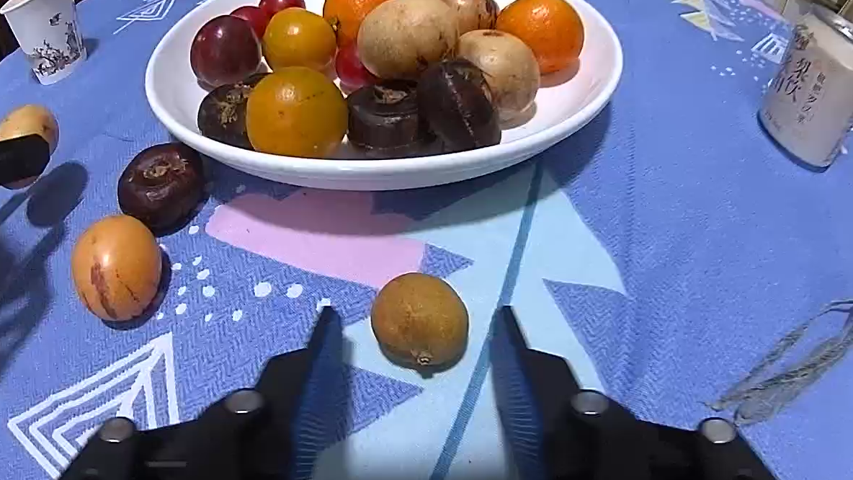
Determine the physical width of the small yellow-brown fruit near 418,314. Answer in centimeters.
roughly 2.8 centimeters
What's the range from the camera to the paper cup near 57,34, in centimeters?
roughly 25.0 centimeters
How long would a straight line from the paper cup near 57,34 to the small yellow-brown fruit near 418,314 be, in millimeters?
roughly 361 millimeters
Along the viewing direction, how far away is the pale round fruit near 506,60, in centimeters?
roughly 17.7 centimeters
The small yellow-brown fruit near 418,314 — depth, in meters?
roughly 0.120 meters
